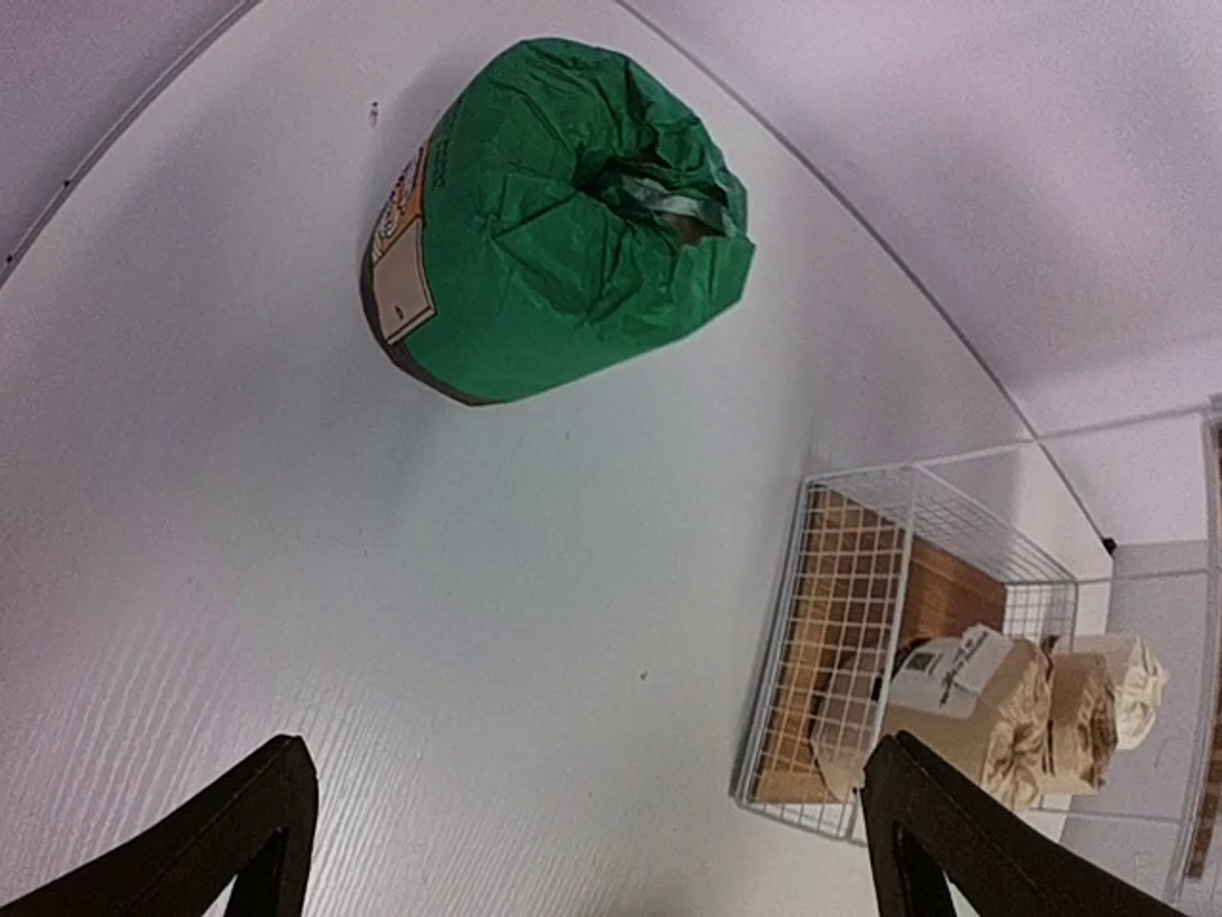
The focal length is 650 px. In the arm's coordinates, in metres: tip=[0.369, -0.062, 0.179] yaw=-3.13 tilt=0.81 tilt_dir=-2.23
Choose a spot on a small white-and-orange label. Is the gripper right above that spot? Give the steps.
Small white-and-orange label: pixel (396, 270)
Spot straight below the gripper: (349, 640)
Offset right in the picture ≈ -0.001 m
Offset up in the picture ≈ 0.135 m
Picture right, in the arm's axes = (cos(yaw), sin(yaw)) = (cos(-3.13), sin(-3.13)) = (-1.000, -0.012)
Picture up, in the arm's axes = (-sin(yaw), cos(yaw)) = (0.012, -1.000)
Move = offset right × picture right + offset up × picture up = -0.001 × (-1.000, -0.012) + 0.135 × (0.012, -1.000) = (0.003, -0.135) m
Goal = tip + move = (0.369, -0.062) + (0.003, -0.135) = (0.372, -0.197) m
Distance to move = √(0.003² + (-0.135)²) = 0.135 m
Lined up (within 0.02 m)? 0.135 ≥ 0.02, so no
